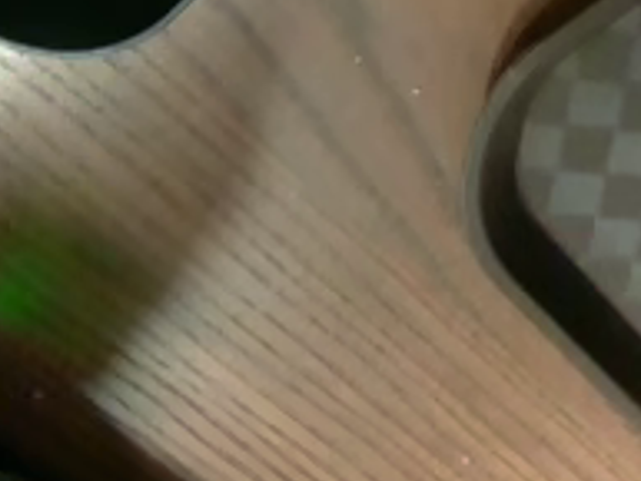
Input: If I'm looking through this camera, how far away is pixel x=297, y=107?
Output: 24.4 cm.
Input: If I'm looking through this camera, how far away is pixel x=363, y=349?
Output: 28.4 cm.
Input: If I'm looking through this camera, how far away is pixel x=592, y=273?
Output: 27.0 cm.
